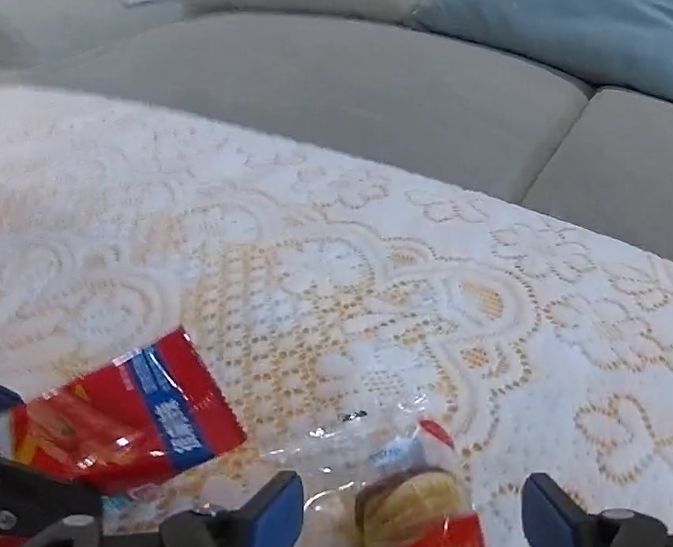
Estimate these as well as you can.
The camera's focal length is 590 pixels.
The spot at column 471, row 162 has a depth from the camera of 479 mm.
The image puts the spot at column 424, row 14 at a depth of 815 mm.
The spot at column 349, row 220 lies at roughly 348 mm from the camera.
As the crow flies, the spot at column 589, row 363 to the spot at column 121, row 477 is 203 mm.
